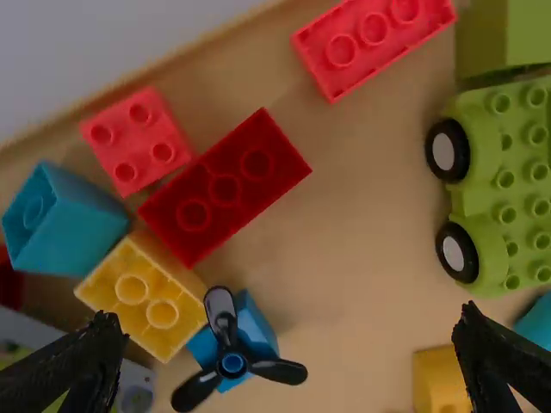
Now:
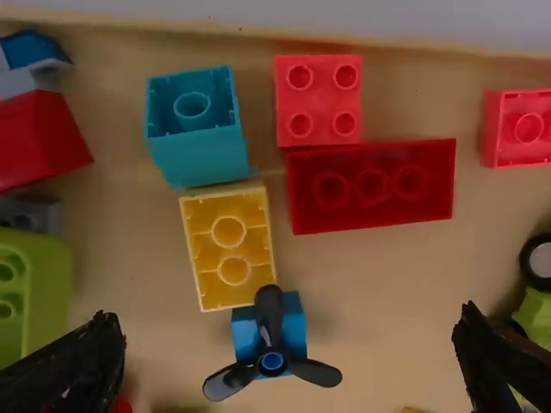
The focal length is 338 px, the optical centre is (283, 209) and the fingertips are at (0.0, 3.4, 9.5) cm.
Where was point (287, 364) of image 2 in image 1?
[248, 365]
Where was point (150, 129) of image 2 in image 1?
[12, 255]
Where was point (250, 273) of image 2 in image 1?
[176, 308]
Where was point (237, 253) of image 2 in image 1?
[154, 300]
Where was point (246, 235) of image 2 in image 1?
[148, 282]
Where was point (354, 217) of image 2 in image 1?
[228, 222]
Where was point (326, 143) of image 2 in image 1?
[157, 176]
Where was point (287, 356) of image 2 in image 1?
[248, 357]
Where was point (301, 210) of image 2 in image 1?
[179, 245]
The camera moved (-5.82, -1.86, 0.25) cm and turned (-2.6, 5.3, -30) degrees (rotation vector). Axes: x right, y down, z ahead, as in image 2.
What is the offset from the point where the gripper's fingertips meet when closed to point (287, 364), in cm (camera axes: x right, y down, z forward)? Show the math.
Match in image 1: (248, 365)
Lens distortion: small
Corrected for the turn = (248, 365) rotated by (2.6, -5.3, 30) degrees = (148, 305)
Disparity in x = 148 - 287 = -139 px
Pixels from centre = 148 - 283 = -135 px
Depth = (focal length * move right - pixels from centre * move ahead) / disparity = (338 * (-5.82) - (-135) * 0.25) / (-139) = (-1967.16 - (-33.75)) / (-139) = -1933.41 / (-139) = 13.9 cm
Right of the camera = (x - centre x) * depth / focal length = (287 - 283) * 13.9 / 338 = 0.2 cm
Down from the camera = (y - centre y) * depth / focal length = (364 - 209) * 13.9 / 338 = 6.4 cm
From the fingertips = (right, down, depth) - fingertips = (0.2, 6.4, 13.9) - (0.0, 3.4, 9.5) = (0.2, 3.0, 4.4) cm
Between the fingers? no
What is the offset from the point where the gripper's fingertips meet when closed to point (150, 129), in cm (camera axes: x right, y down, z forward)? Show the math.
Match in image 1: (12, 255)
Lens distortion: small
Corrected for the turn = (12, 255) rotated by (2.6, -5.3, 30) degrees = (-25, 81)
Disparity in x = -25 - 150 = -175 px
Pixels from centre = -25 - 283 = -308 px
Depth = (focal length * move right - pixels from centre * move ahead) / disparity = (338 * (-5.82) - (-308) * 0.25) / (-175) = (-1967.16 - (-77)) / (-175) = -1890.16 / (-175) = 10.8 cm
Right of the camera = (x - centre x) * depth / focal length = (150 - 283) * 10.8 / 338 = -4.2 cm
Down from the camera = (y - centre y) * depth / focal length = (129 - 209) * 10.8 / 338 = -2.6 cm
From the fingertips = (right, down, depth) - fingertips = (-4.2, -2.6, 10.8) - (0.0, 3.4, 9.5) = (-4.2, -6.0, 1.3) cm
Between the fingers? no
